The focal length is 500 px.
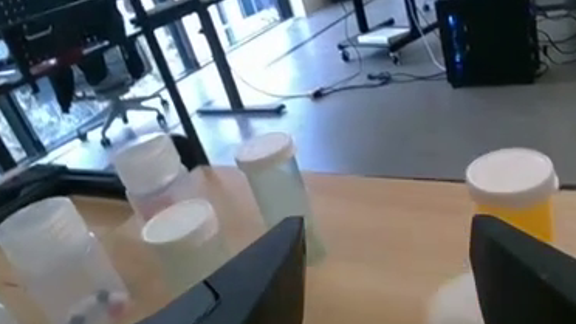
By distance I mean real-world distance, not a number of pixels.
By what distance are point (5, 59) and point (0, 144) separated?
36.6 cm

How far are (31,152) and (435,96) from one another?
2.581 meters

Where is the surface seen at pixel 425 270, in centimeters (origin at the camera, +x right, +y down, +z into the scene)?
(6.0, 4.7, 21.6)

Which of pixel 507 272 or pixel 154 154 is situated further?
pixel 154 154

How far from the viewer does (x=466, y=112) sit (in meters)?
2.368

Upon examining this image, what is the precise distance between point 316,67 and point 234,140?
3.432 feet

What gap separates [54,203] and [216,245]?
94 millimetres

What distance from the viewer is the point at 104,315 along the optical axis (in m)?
0.248

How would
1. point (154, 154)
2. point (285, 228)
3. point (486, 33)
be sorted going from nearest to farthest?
point (285, 228) < point (154, 154) < point (486, 33)

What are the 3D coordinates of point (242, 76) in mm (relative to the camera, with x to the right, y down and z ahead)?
(-340, -663, 3963)

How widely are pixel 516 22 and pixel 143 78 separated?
8.140 ft

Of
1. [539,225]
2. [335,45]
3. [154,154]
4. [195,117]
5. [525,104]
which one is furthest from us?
[335,45]

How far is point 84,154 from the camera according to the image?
337.6cm

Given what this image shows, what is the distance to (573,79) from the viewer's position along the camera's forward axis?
2325mm

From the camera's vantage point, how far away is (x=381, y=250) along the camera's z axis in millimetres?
237

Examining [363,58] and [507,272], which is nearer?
[507,272]

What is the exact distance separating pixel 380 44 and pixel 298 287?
335.8cm

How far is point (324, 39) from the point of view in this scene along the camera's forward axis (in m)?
4.268

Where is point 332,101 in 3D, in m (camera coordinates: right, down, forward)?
(0.274, -0.364, 3.015)

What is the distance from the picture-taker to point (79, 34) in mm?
2168

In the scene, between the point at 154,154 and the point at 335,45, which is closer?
the point at 154,154

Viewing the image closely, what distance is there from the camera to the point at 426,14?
11.482ft

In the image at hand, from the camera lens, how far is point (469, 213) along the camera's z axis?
0.240m
